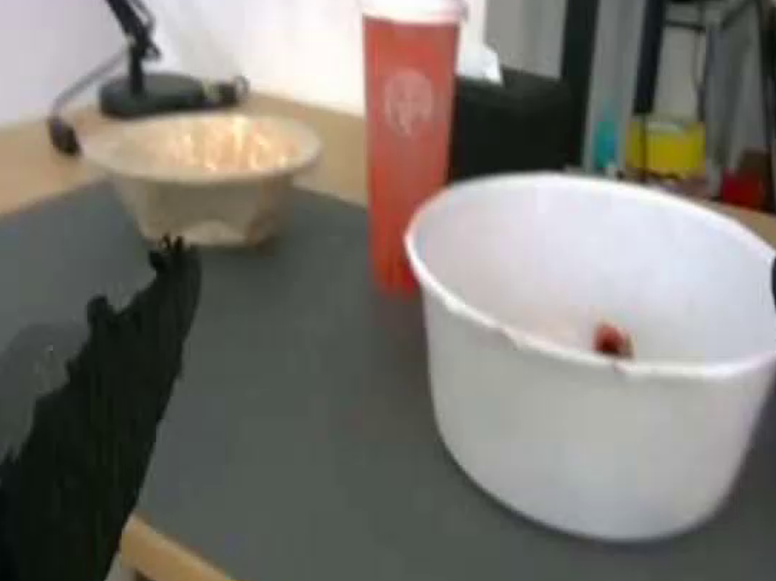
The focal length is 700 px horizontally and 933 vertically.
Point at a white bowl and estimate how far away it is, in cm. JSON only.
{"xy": [604, 447], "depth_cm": 34.1}
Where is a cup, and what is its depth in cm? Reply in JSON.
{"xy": [410, 36], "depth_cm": 51.7}
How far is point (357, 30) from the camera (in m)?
1.042
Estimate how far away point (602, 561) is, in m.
0.363
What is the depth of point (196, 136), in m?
0.691
